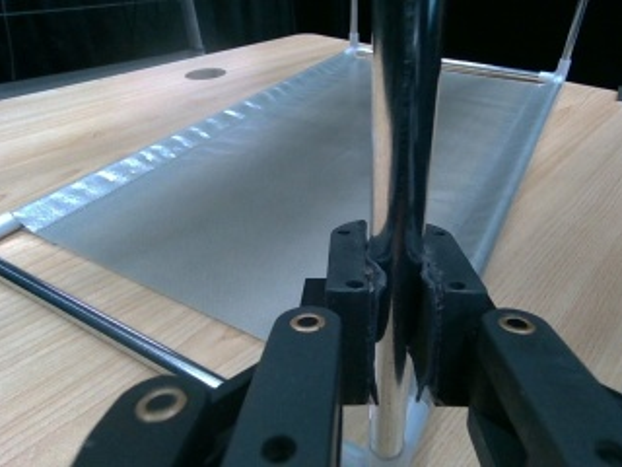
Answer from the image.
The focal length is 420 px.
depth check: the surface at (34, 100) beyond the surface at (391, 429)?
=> Yes.
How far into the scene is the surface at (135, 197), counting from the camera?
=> 11.9 inches.
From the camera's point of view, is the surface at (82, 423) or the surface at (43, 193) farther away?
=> The surface at (43, 193).
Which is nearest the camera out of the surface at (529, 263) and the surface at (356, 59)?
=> The surface at (529, 263).
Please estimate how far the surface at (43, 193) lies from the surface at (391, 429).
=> 12.1 inches.
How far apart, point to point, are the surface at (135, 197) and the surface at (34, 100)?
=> 11.5 inches.
